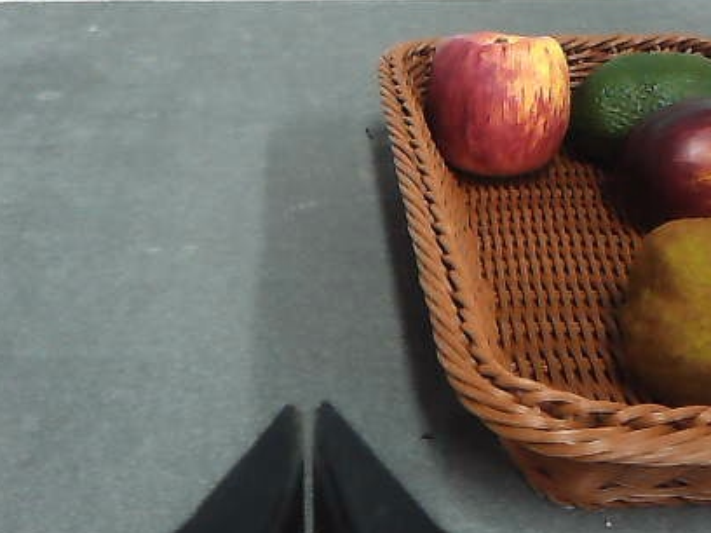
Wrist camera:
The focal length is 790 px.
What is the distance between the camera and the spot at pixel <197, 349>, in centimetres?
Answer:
It's roughly 31.1 cm from the lens.
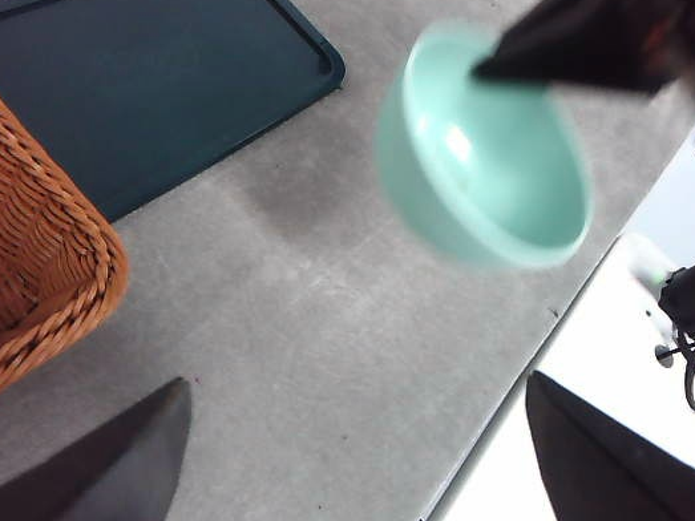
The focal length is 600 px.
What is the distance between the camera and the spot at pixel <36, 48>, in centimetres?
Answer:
It's roughly 38.6 cm from the lens.
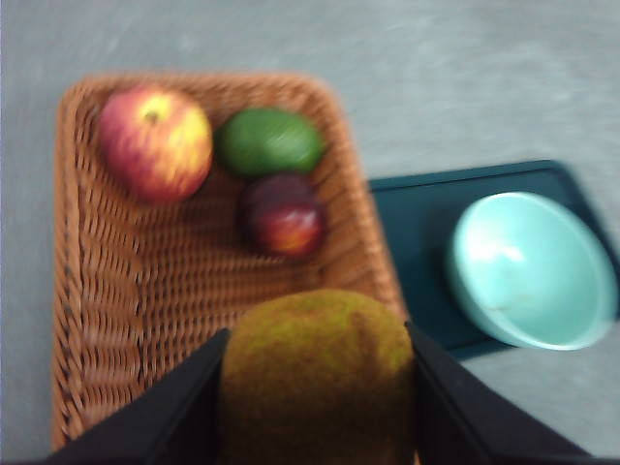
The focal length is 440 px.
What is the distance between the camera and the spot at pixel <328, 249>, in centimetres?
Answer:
It's roughly 32.7 cm from the lens.
